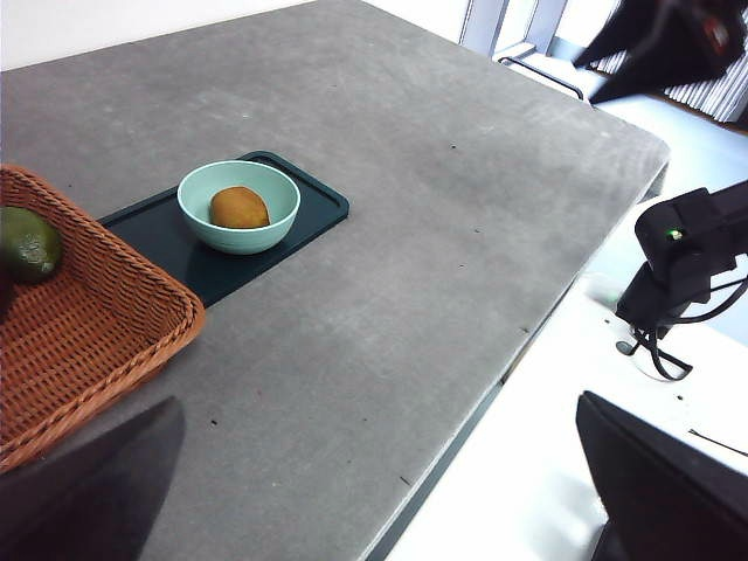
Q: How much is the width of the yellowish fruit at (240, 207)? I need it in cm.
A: roughly 5.7 centimeters
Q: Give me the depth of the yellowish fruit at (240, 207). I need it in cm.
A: roughly 54.2 centimeters
